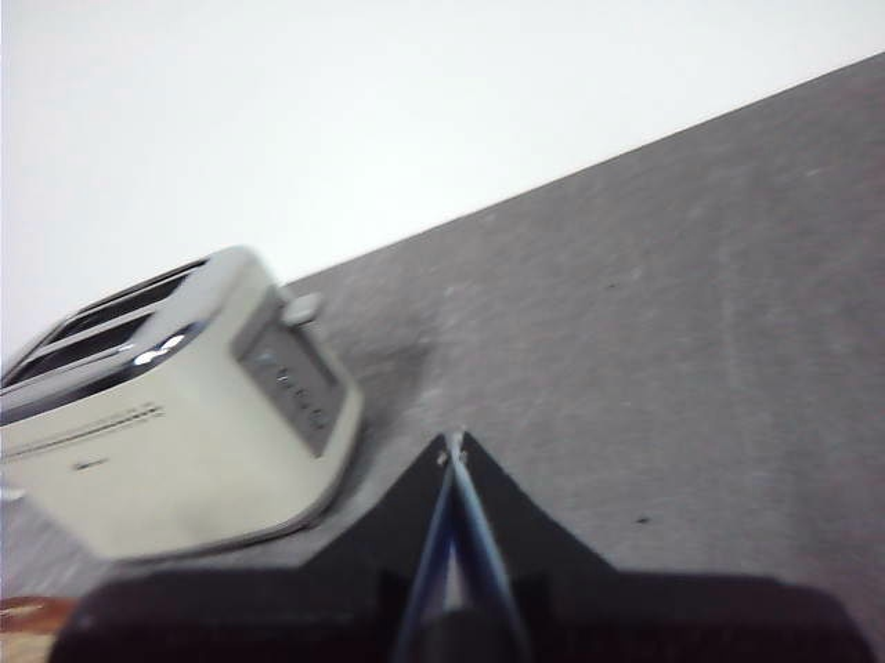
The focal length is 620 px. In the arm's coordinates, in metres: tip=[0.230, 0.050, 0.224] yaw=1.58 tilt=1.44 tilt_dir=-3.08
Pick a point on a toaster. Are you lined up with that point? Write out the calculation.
Toaster: at (180, 417)
Where the gripper would land if it went straight down: below the picture
Error right in the picture ≈ -0.215 m
Error up in the picture ≈ 0.219 m
Picture right, in the arm's axes = (cos(yaw), sin(yaw)) = (cos(1.58), sin(1.58)) = (-0.009, 1.000)
Picture up, in the arm's axes = (-sin(yaw), cos(yaw)) = (-1.000, -0.009)
Move = error right × picture right + error up × picture up = -0.215 × (-0.009, 1.000) + 0.219 × (-1.000, -0.009) = (-0.217, -0.217) m
New position = tip + move = (0.230, 0.050) + (-0.217, -0.217) = (0.013, -0.167) m
Distance to move = √((-0.217)² + (-0.217)²) = 0.307 m
Lined up (within 0.02 m)? 0.307 ≥ 0.02, so no
